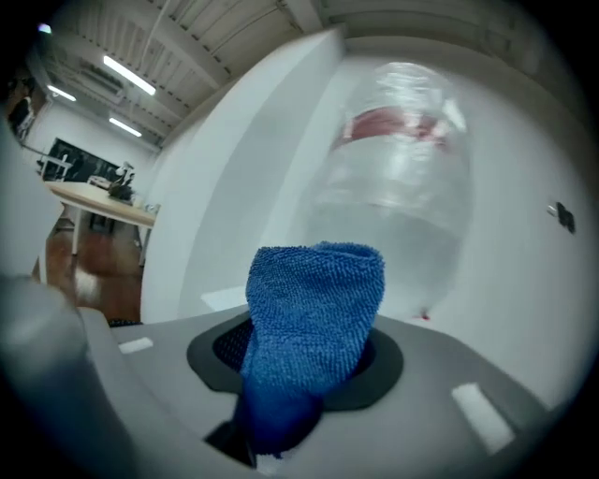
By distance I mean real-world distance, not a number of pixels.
What distance separates the spot at pixel (284,291) from the spot at pixel (238,347)?
Answer:
~47 mm
Estimate the distance from the camera to the spot at pixel (284,291).
Answer:
~75 mm
Depth to the spot at pixel (348,293), please.
Answer:
~67 mm
the depth at the spot at pixel (186,328)?
Answer:
~55 mm
quick q: the spot at pixel (295,302) under 120 mm from the cam? Write 1 for yes and 0 for no.
Answer:
1
